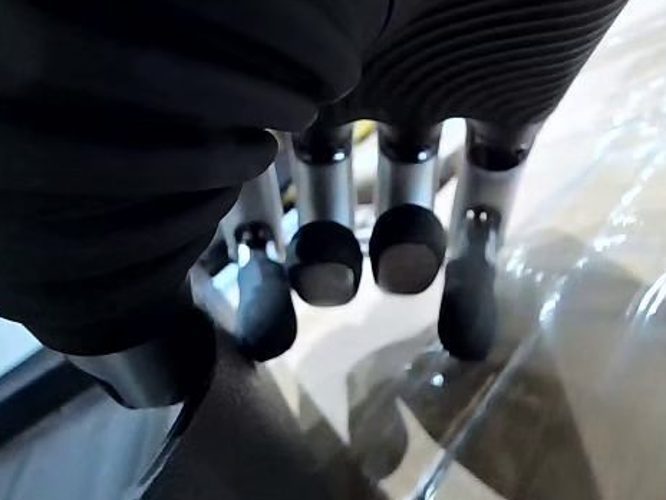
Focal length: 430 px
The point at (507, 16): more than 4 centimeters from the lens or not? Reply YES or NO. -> YES
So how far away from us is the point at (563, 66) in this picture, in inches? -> Depth: 3.0 inches.
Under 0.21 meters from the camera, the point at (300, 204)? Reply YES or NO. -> YES
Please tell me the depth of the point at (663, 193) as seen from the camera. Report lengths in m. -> 0.173 meters, roughly.
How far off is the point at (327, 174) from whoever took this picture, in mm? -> Approximately 126 millimeters.
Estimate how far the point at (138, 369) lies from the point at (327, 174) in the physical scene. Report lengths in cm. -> About 7.2 centimeters apart.
